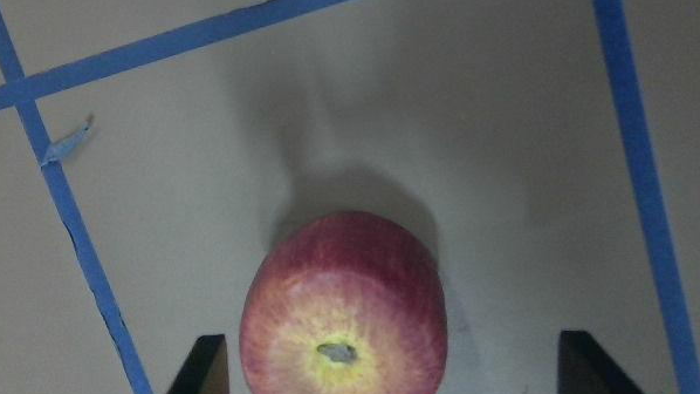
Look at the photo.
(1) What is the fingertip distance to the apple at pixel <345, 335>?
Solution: Something like 0.02 m.
